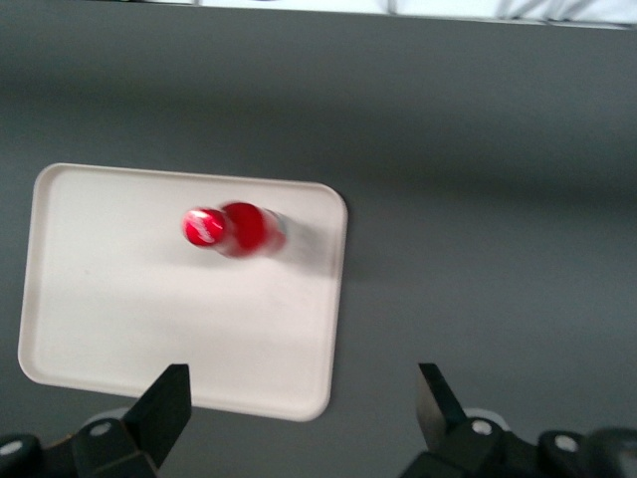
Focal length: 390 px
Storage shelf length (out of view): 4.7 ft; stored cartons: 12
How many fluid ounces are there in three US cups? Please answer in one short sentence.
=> Three US cups contain 24 US fluid ounces.
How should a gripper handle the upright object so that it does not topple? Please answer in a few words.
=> Grasp its sides gently and evenly.
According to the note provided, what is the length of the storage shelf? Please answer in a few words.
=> 4.7 ft
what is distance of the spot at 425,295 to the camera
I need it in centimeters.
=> 43.4 cm
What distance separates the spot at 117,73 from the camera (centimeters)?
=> 46.4 cm
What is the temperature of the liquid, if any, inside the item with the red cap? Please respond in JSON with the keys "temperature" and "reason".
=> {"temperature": null, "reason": "The temperature cannot be determined from a photograph."}
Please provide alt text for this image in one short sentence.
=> A red-capped bottle stands on a pale rectangular tray, with black gripper fingers at the bottom edge.
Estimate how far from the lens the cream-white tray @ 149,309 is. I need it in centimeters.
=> 45.4 cm
